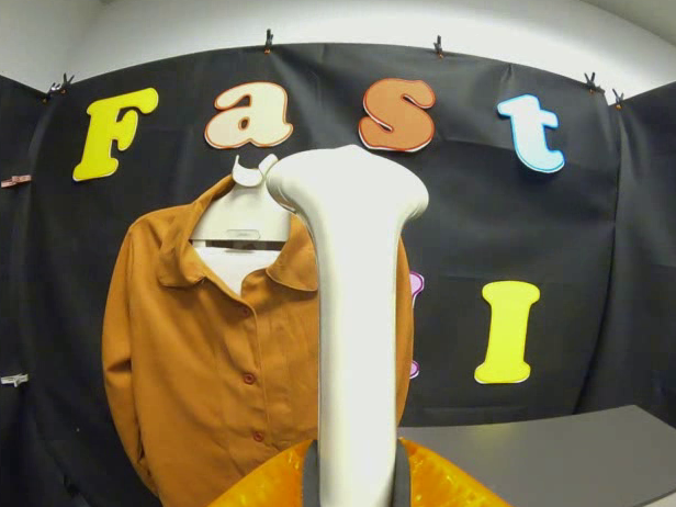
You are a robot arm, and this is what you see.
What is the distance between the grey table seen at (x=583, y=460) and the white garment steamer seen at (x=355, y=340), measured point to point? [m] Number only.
0.516

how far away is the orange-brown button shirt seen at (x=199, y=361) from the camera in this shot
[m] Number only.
0.437

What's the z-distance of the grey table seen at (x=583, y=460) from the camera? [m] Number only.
0.345

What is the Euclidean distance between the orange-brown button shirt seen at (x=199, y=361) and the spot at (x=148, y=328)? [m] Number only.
0.090

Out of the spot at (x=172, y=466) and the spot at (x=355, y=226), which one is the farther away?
spot at (x=172, y=466)

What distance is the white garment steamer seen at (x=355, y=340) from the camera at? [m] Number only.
0.120

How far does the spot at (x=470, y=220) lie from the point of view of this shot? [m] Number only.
0.872

